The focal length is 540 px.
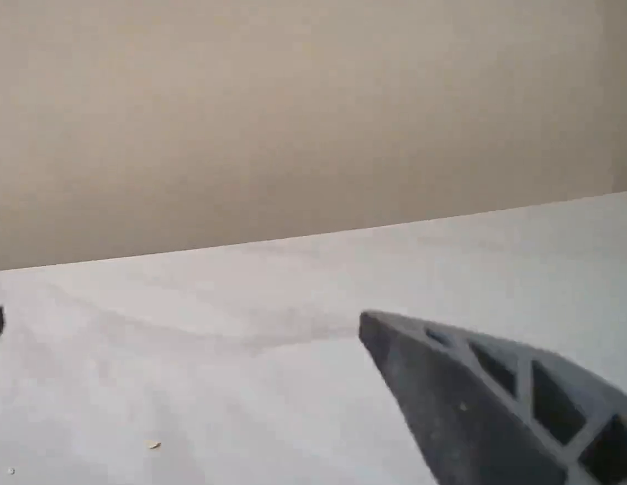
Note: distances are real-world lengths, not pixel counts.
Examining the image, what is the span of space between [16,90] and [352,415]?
76.6 centimetres

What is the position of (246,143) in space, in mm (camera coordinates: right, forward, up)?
(-105, 890, 164)

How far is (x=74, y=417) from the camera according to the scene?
370 mm

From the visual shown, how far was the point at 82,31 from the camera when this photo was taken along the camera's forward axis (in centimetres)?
79.3

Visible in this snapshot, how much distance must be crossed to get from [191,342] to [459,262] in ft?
1.018

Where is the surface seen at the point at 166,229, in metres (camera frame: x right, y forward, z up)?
(-0.248, 0.909, 0.018)

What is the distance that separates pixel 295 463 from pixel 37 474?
15.8 centimetres

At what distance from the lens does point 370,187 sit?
0.946 metres

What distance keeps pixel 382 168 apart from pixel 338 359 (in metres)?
0.554

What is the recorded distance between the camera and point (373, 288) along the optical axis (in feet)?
1.885

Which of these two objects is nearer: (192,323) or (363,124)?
(192,323)

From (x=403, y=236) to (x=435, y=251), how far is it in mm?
74

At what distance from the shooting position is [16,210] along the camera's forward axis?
0.856 meters

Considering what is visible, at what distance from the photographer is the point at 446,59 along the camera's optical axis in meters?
0.906

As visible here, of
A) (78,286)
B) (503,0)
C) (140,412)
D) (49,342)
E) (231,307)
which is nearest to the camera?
(140,412)

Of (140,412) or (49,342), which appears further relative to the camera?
(49,342)

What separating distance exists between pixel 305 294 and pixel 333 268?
0.252 feet

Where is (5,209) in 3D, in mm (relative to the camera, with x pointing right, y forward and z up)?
(-530, 852, 48)

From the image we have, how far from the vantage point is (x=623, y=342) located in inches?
16.65

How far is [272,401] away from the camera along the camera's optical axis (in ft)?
1.268

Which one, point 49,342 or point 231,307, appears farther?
point 231,307

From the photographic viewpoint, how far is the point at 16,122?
0.815m

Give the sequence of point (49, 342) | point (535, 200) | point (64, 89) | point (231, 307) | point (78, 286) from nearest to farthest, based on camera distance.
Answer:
1. point (49, 342)
2. point (231, 307)
3. point (78, 286)
4. point (64, 89)
5. point (535, 200)
